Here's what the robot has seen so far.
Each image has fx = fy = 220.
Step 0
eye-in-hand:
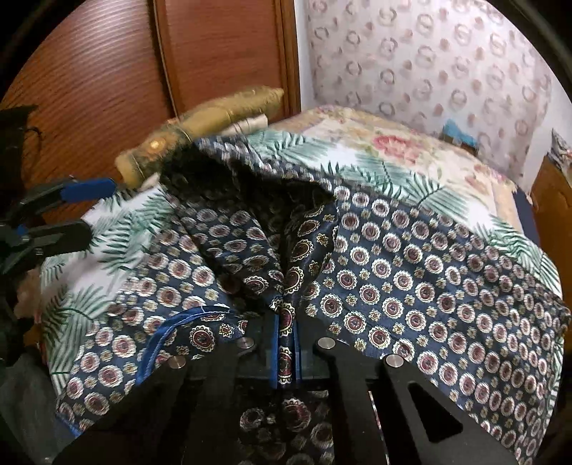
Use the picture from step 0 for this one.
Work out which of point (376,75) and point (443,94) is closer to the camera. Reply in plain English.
Point (443,94) is in front.

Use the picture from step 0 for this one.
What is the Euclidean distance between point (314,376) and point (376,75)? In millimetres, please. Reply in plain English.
Best guess: 2214 mm.

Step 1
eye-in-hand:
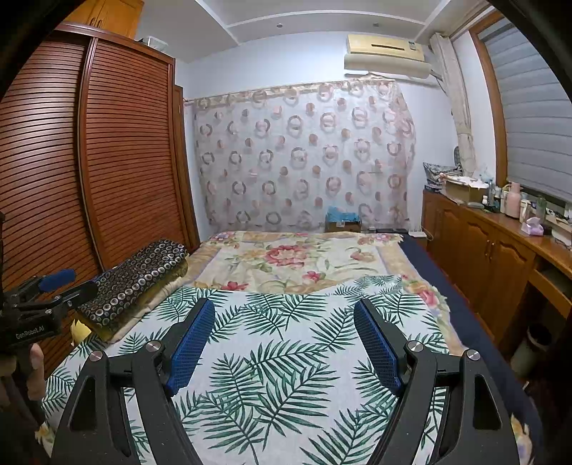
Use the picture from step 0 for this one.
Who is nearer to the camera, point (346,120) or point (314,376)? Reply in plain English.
Should be point (314,376).

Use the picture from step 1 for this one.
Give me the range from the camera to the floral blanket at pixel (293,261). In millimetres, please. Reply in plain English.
1211 mm, roughly.

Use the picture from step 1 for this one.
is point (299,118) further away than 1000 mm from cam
yes

